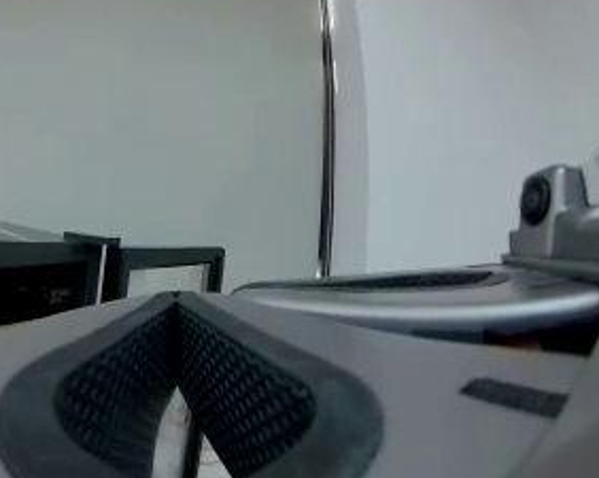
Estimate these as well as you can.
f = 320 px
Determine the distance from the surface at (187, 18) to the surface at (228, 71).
The distance is about 0.288 meters.
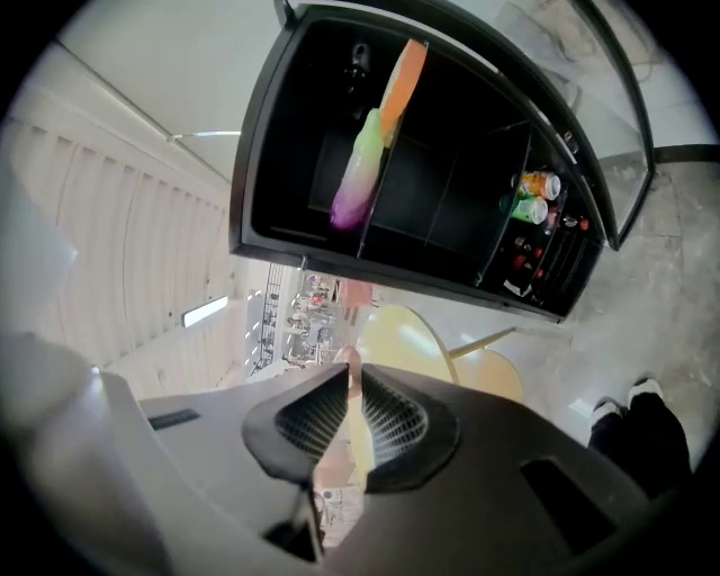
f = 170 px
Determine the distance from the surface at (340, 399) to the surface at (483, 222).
The distance is about 0.539 meters.
